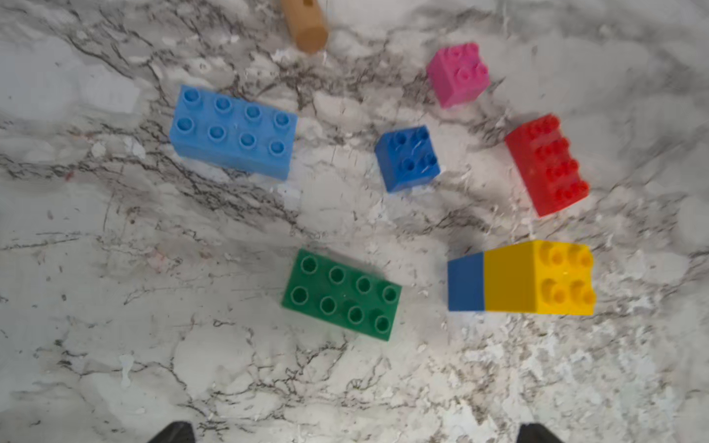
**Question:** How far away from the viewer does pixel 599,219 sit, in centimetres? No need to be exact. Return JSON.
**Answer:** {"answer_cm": 28}

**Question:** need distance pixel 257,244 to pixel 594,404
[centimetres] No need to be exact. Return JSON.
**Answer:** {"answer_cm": 26}

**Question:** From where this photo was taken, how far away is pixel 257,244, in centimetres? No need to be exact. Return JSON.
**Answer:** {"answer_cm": 20}

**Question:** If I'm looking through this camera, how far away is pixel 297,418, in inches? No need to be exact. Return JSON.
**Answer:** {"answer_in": 7}

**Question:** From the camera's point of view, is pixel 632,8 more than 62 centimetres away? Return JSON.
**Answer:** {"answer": false}

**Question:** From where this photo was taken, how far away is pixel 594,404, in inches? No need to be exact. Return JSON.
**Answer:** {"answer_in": 9}

